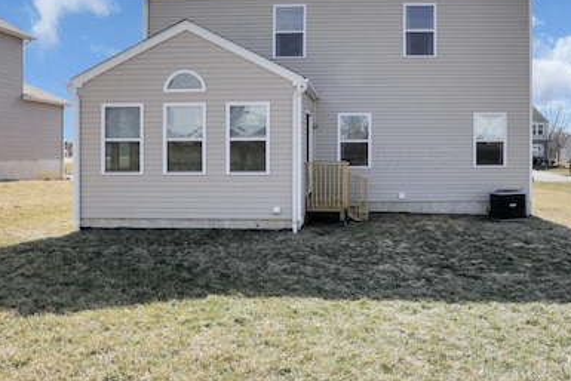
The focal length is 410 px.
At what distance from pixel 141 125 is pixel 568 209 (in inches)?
462

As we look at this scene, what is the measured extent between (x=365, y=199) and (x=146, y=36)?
24.3 ft

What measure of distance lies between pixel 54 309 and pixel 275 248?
332cm

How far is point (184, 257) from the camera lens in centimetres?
717

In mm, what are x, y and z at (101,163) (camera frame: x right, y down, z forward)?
(-3766, -610, 9439)

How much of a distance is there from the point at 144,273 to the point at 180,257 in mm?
824

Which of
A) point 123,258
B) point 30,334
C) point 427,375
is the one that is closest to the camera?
point 427,375

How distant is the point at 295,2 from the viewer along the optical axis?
10758 mm

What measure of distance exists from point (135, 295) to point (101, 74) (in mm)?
5553

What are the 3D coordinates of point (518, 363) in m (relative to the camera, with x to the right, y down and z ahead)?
(1.93, 1.44, 3.28)

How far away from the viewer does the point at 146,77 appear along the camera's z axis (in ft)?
29.5

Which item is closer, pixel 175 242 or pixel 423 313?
pixel 423 313

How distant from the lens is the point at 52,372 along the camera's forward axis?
12.0 ft

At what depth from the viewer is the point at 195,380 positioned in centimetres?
340

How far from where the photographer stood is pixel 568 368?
3157 mm

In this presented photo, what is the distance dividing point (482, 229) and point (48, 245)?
8423 mm

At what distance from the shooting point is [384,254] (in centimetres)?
698

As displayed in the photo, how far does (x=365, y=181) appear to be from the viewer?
1019 centimetres

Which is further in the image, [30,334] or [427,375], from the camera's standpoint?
[30,334]

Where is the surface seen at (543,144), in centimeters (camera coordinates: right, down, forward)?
(2857, -500, 4154)

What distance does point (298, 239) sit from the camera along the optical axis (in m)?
8.08

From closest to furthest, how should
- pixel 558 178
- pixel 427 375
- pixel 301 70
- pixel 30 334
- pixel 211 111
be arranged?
pixel 427 375
pixel 30 334
pixel 211 111
pixel 301 70
pixel 558 178

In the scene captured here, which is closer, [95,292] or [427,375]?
[427,375]
